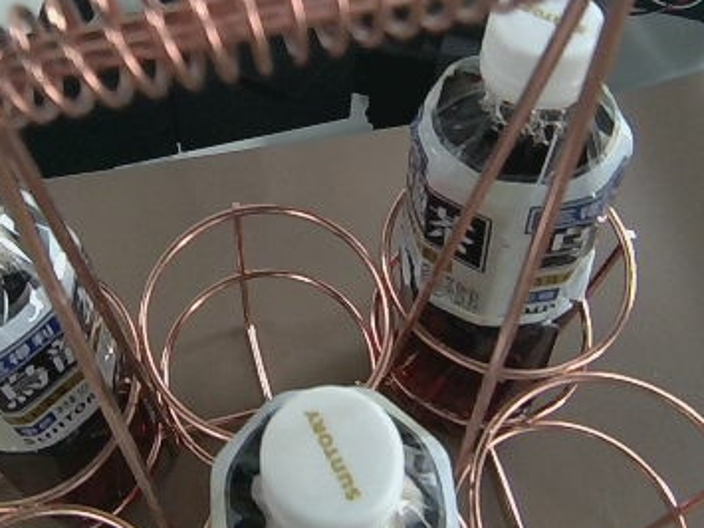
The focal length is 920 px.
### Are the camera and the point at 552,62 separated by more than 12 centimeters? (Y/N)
Y

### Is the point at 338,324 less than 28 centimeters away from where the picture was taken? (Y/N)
N

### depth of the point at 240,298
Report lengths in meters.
The z-distance from the camera to the point at 240,298 is 0.438 meters.

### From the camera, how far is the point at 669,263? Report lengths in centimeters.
From the lens, the point at 669,263 is about 46.2 centimeters away.

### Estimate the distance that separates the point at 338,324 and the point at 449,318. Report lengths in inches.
The Euclidean distance from the point at 338,324 to the point at 449,318 measures 4.5 inches.

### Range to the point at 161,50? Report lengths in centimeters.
The camera is separated from the point at 161,50 by 10.9 centimeters.

